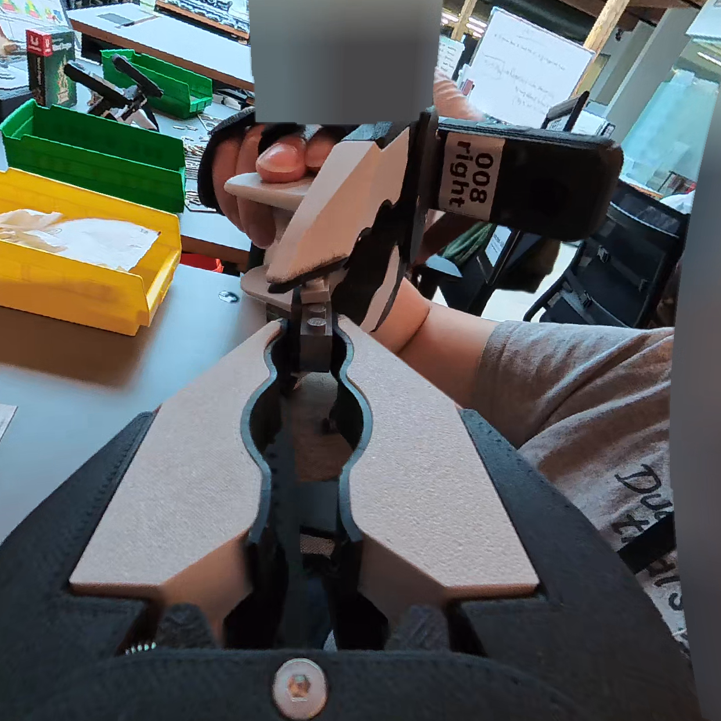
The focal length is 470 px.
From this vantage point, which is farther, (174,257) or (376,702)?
(174,257)

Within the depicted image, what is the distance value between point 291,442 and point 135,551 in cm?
47.3

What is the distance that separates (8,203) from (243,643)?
2.297 ft

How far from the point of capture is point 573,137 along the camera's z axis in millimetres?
219

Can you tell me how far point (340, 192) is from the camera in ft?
0.461

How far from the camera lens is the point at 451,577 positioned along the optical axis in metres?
0.066

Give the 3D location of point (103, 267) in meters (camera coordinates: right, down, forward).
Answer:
(-0.311, -0.112, 0.531)

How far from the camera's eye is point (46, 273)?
1.740 feet

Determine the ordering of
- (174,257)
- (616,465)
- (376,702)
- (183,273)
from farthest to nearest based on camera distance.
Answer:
(183,273) > (174,257) > (616,465) > (376,702)

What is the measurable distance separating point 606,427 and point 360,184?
1.063 ft

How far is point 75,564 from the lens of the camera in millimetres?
63

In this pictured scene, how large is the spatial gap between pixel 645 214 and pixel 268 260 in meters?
1.392

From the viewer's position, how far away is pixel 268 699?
4.9 cm

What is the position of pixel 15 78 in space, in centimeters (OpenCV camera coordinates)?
(-93.5, -76.1, 117.4)

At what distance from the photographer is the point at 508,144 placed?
0.227m

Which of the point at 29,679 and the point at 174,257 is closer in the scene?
the point at 29,679

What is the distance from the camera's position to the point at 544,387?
0.443 meters

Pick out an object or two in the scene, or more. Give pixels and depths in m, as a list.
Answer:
- yellow bin (28,240): 0.560 m
- small dark grey lego assembly (315,332): 0.123 m
